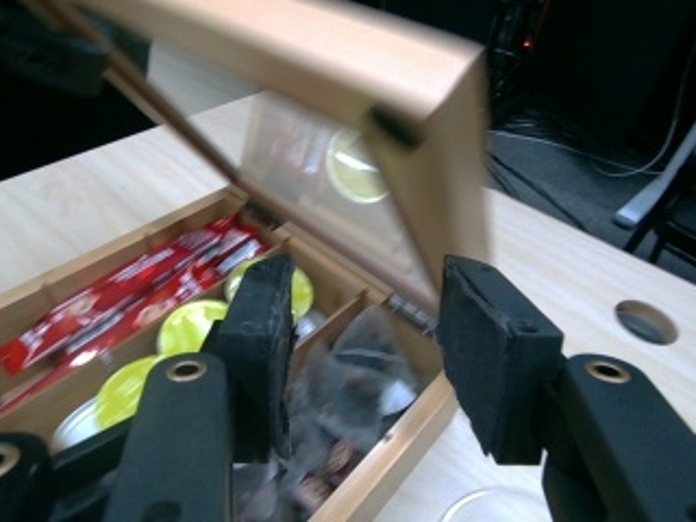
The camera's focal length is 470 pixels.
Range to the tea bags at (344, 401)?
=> 0.248 m
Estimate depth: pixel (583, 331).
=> 0.396 m
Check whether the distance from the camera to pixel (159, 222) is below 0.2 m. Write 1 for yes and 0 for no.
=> 0
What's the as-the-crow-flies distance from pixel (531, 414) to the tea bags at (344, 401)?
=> 0.182 m
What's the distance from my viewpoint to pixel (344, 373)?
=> 0.254 m
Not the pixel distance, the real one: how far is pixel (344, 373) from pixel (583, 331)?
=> 0.241 m
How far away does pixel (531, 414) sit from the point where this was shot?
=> 0.076 m
